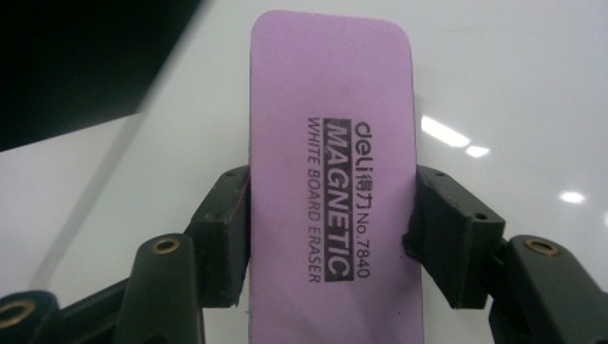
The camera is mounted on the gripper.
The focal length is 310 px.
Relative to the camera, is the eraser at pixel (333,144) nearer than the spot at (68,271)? Yes.
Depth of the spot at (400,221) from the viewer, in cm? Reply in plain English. The estimated depth of the spot at (400,221) from the camera is 9.0 centimetres.
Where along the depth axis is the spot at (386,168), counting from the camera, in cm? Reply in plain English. Measured from the camera, the spot at (386,168) is 9.1 centimetres away.
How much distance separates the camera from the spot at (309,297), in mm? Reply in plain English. The spot at (309,297) sits 84 millimetres from the camera.
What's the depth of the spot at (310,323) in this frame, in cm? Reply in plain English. The z-distance from the camera to the spot at (310,323) is 8.4 centimetres.
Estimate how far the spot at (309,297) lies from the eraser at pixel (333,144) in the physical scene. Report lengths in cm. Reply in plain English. From the eraser at pixel (333,144) to the spot at (309,297) it is 4.3 centimetres.
